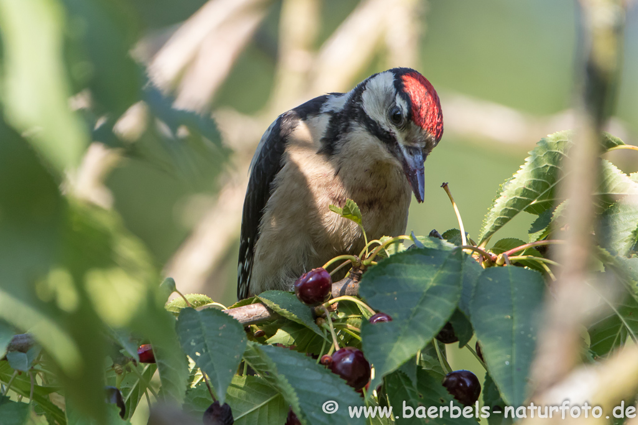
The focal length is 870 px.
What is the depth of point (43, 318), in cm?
25.2
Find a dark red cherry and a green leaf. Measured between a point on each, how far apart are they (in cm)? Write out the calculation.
Dark red cherry: pixel (351, 366), depth ≈ 36.4 cm
Green leaf: pixel (409, 303), depth ≈ 33.4 cm
Difference across the image ≈ 3.6 cm
Depth difference = 36.4 - 33.4 = 3.0 cm
Distance = √(difference across the image² + depth difference²) = √(3.6² + 3.0²) = 4.7 cm
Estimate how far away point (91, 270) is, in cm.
25.5
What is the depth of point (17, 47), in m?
0.255
